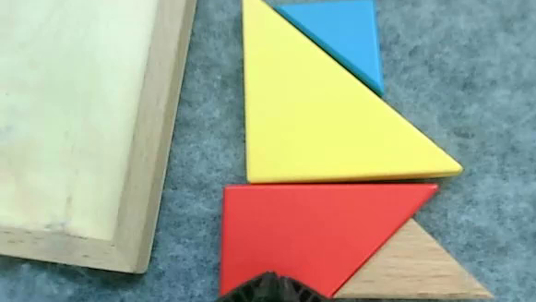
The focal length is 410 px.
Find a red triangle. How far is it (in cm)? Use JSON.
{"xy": [304, 229], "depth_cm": 13.2}
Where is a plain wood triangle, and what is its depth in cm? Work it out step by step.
Position in the image: (415, 271)
Endpoints: (413, 220), (413, 298)
Size in pixels = 298 - 220 = 78 px
Physical size ≈ 2.5 cm
Depth = focal length × physical size / size in pixels = 410 × 2.5 / 78 = 13.1 cm
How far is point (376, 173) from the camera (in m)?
0.133
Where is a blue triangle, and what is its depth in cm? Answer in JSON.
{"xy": [341, 30], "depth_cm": 14.2}
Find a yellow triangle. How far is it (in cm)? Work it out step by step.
Position in the image: (323, 123)
Endpoints: (266, 183), (355, 76)
Size in pixels = √((355 - 266)² + (183 - 76)²) = 139 px
Physical size ≈ 4.6 cm
Depth = focal length × physical size / size in pixels = 410 × 4.6 / 139 = 13.6 cm
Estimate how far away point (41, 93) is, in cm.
14.6
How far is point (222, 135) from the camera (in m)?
0.143
